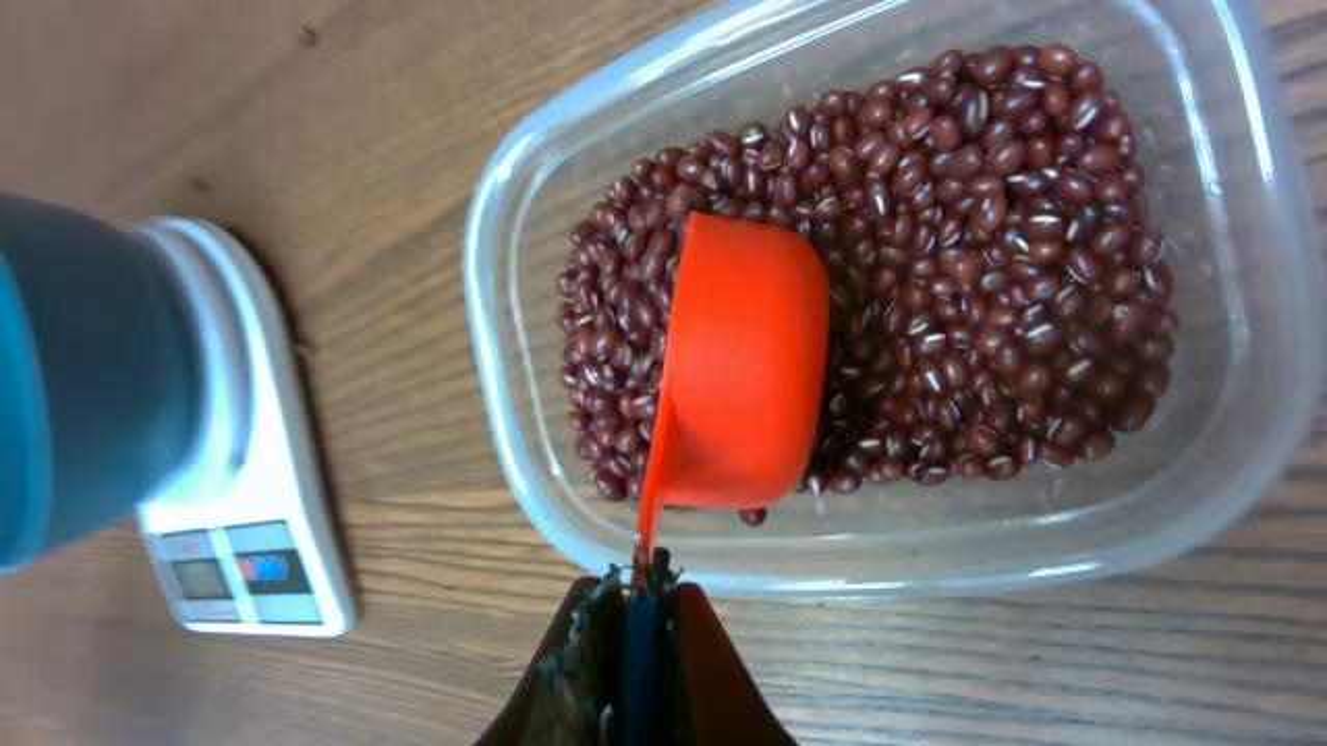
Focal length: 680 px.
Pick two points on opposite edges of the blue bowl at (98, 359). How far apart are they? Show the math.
Real size: about 13.1 cm
Edge pixels: (100, 222), (100, 527)
Apparent size = 527 - 222 = 305 px
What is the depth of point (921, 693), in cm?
19.9
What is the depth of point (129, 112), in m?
0.387
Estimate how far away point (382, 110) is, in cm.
28.4
